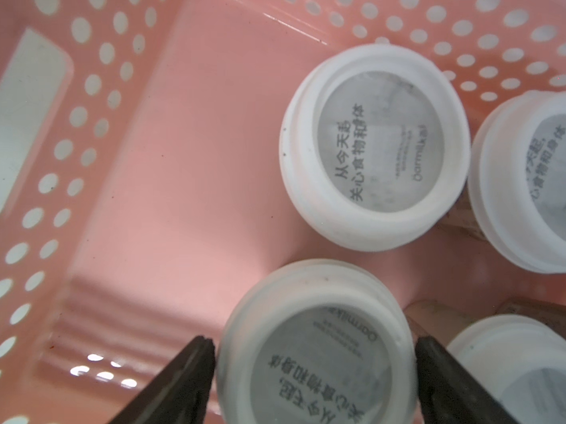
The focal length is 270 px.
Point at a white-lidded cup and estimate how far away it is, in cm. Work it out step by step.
Pixel: (374, 134)
Endpoints: (329, 58), (418, 236)
Size in the image = sqrt((418 - 329)**2 + (236 - 58)**2) = 199 px
Actual size ~ 6.6 cm
Depth = focal length * actual size / size in the image = 270 * 6.6 / 199 = 9.0 cm
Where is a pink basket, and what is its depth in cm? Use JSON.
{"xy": [44, 348], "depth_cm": 14.4}
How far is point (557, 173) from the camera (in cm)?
10.9
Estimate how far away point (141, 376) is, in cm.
14.9
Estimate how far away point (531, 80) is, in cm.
14.4
